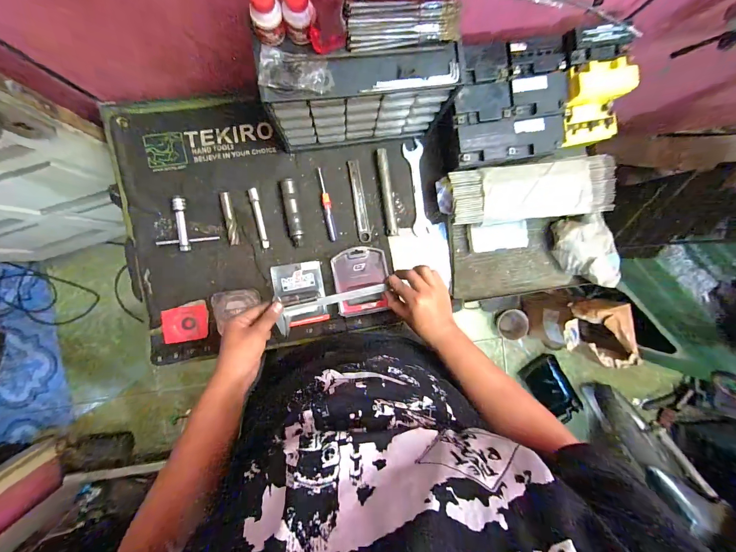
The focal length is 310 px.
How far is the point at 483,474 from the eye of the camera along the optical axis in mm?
247

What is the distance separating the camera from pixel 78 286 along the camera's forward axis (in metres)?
1.269

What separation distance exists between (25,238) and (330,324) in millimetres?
1105

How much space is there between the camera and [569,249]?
0.661 metres

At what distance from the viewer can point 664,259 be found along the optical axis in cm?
97.5

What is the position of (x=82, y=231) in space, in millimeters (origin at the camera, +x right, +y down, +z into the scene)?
(-1046, -162, 1152)

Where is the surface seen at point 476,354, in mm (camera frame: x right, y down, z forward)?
(170, 123, 492)

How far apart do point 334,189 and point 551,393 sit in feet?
4.833

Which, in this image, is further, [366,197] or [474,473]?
[366,197]

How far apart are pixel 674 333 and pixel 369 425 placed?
4.289 ft

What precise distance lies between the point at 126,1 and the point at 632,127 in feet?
5.182

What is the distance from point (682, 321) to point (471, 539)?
1.256 metres

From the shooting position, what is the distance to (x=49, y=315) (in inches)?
50.55

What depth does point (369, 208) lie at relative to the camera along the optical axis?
0.667m

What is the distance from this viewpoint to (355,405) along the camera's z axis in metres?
0.342

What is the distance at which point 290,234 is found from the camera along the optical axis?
0.641 meters

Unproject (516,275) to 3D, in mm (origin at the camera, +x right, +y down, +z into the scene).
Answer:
(334, -1, 706)

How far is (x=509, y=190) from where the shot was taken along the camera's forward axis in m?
0.639

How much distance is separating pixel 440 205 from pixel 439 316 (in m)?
0.249

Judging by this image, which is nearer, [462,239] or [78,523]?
[462,239]

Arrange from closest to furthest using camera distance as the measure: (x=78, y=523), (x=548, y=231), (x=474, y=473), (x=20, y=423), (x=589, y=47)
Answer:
1. (x=474, y=473)
2. (x=589, y=47)
3. (x=548, y=231)
4. (x=78, y=523)
5. (x=20, y=423)

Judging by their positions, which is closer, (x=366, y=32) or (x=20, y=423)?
(x=366, y=32)

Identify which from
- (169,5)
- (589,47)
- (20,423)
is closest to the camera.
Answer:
(169,5)
